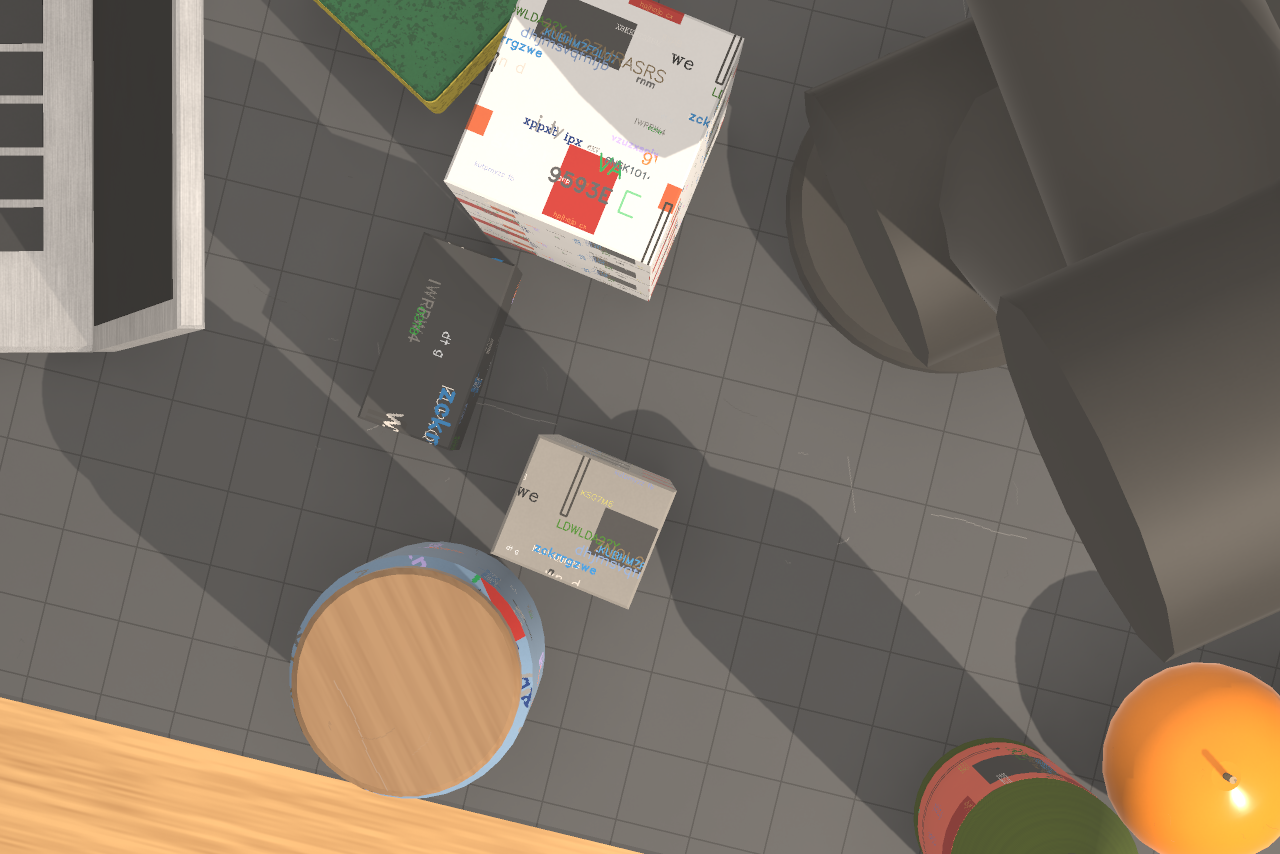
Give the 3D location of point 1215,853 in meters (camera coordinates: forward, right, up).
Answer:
(0.880, 0.201, -0.149)

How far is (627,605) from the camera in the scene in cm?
74.7

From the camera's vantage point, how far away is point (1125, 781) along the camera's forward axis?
88.5cm

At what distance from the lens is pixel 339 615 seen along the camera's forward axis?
0.80m

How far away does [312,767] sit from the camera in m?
0.93

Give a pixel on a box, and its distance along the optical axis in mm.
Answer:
(584, 518), 747 mm

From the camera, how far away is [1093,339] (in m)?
0.54

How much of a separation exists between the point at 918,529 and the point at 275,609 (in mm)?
240

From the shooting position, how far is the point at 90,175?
0.92 m

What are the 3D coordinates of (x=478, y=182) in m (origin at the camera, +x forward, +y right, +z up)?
(0.738, -0.047, 0.072)

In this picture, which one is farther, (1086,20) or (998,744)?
(998,744)

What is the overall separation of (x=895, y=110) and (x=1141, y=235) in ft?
0.55

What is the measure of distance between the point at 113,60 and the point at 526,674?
25.3cm

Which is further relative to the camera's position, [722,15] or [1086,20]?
[722,15]

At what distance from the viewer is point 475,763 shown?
80.4cm

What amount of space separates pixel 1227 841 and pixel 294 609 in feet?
1.13

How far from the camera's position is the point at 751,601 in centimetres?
93.4

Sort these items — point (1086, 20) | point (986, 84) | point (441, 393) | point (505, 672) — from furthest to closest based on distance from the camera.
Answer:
1. point (441, 393)
2. point (505, 672)
3. point (986, 84)
4. point (1086, 20)
